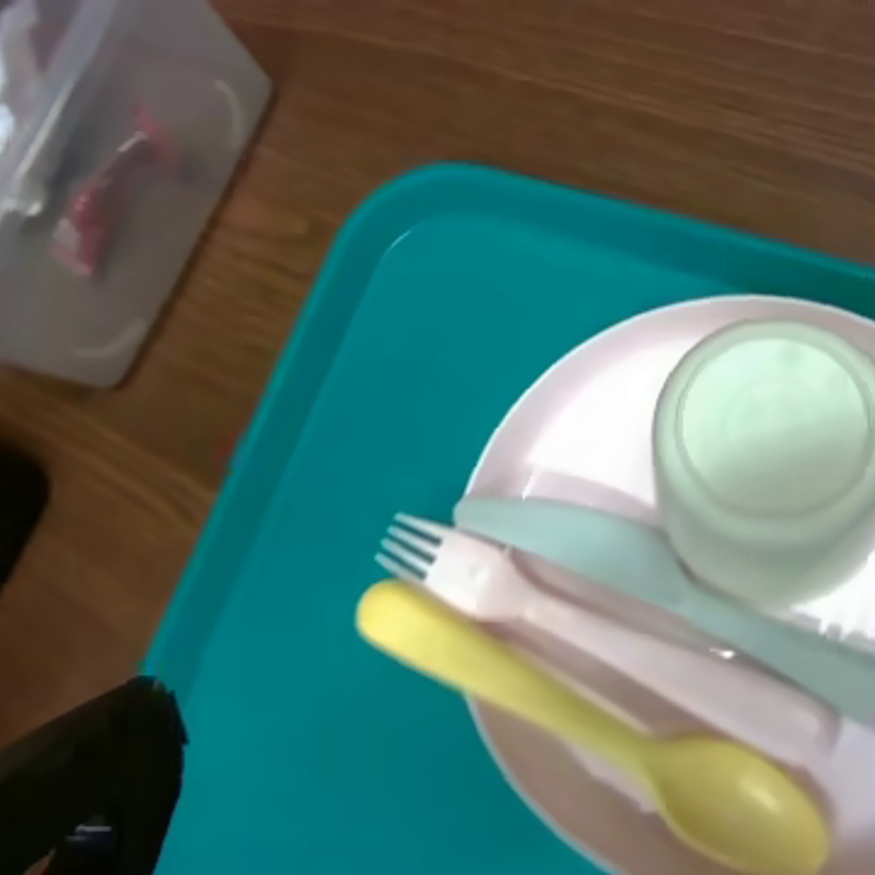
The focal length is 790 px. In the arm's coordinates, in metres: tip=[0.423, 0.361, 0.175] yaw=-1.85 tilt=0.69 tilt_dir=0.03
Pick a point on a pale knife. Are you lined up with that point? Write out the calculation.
Pale knife: at (749, 630)
Going straight down, the gripper lands at: (677, 655)
Gap right in the picture ≈ 0.023 m
Gap up in the picture ≈ 0.008 m
Picture right, in the arm's axes = (cos(yaw), sin(yaw)) = (cos(-1.85), sin(-1.85)) = (-0.276, -0.961)
Picture up, in the arm's axes = (-sin(yaw), cos(yaw)) = (0.961, -0.276)
Move = gap right * picture right + gap up * picture up = 0.023 * (-0.276, -0.961) + 0.008 * (0.961, -0.276) = (0.001, -0.024) m
Goal = tip + move = (0.423, 0.361) + (0.001, -0.024) = (0.424, 0.337) m
Length of the move = sqrt(0.001^2 + (-0.024)^2) = 0.024 m
Lined up (within 0.02 m)? 0.024 >= 0.02, so no
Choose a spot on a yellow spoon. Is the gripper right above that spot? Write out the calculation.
Yellow spoon: at (579, 732)
Going straight down, the gripper lands at: (677, 655)
Gap right in the picture ≈ -0.029 m
Gap up in the picture ≈ -0.023 m
Picture right, in the arm's axes = (cos(yaw), sin(yaw)) = (cos(-1.85), sin(-1.85)) = (-0.276, -0.961)
Picture up, in the arm's axes = (-sin(yaw), cos(yaw)) = (0.961, -0.276)
Move = gap right * picture right + gap up * picture up = -0.029 * (-0.276, -0.961) + (-0.023) * (0.961, -0.276) = (-0.014, 0.034) m
Goal = tip + move = (0.423, 0.361) + (-0.014, 0.034) = (0.409, 0.395) m
Length of the move = sqrt((-0.014)^2 + 0.034^2) = 0.037 m
Lined up (within 0.02 m)? 0.037 >= 0.02, so no
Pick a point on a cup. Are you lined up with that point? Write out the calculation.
Cup: at (774, 458)
Going straight down, the gripper lands at: (677, 655)
Gap right in the picture ≈ 0.031 m
Gap up in the picture ≈ 0.049 m
Picture right, in the arm's axes = (cos(yaw), sin(yaw)) = (cos(-1.85), sin(-1.85)) = (-0.276, -0.961)
Picture up, in the arm's axes = (-sin(yaw), cos(yaw)) = (0.961, -0.276)
Move = gap right * picture right + gap up * picture up = 0.031 * (-0.276, -0.961) + 0.049 * (0.961, -0.276) = (0.039, -0.043) m
Goal = tip + move = (0.423, 0.361) + (0.039, -0.043) = (0.462, 0.318) m
Length of the move = sqrt(0.039^2 + (-0.043)^2) = 0.058 m
Lined up (within 0.02 m)? 0.058 >= 0.02, so no
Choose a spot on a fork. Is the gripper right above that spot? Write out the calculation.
Fork: at (470, 577)
Going straight down, the gripper lands at: (677, 655)
Gap right in the picture ≈ -0.065 m
Gap up in the picture ≈ 0.024 m
Picture right, in the arm's axes = (cos(yaw), sin(yaw)) = (cos(-1.85), sin(-1.85)) = (-0.276, -0.961)
Picture up, in the arm's axes = (-sin(yaw), cos(yaw)) = (0.961, -0.276)
Move = gap right * picture right + gap up * picture up = -0.065 * (-0.276, -0.961) + 0.024 * (0.961, -0.276) = (0.041, 0.056) m
Goal = tip + move = (0.423, 0.361) + (0.041, 0.056) = (0.464, 0.417) m
Length of the move = sqrt(0.041^2 + 0.056^2) = 0.069 m
Lined up (within 0.02 m)? 0.069 >= 0.02, so no
